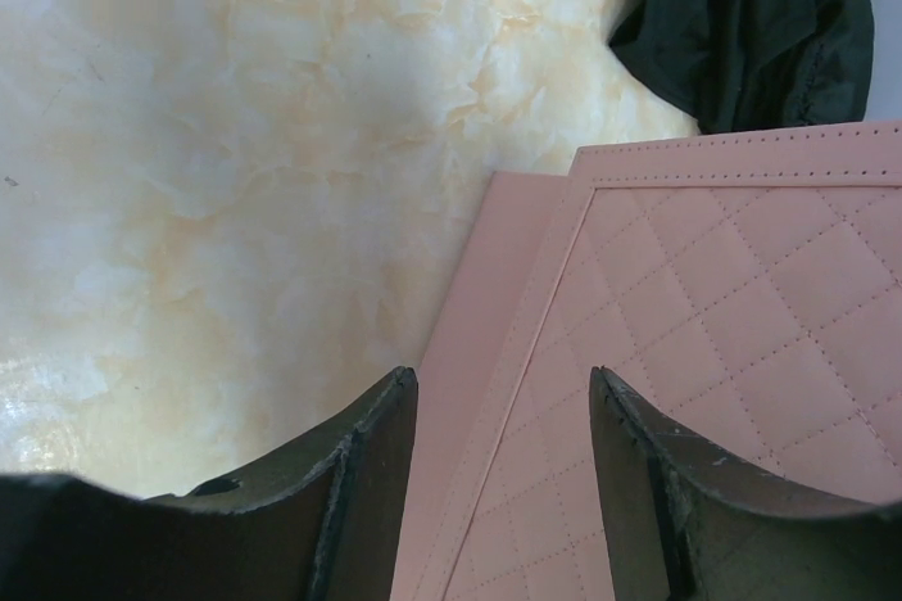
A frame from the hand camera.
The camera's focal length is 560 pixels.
| tool tip to the black cloth @ <755, 63> | 41 cm |
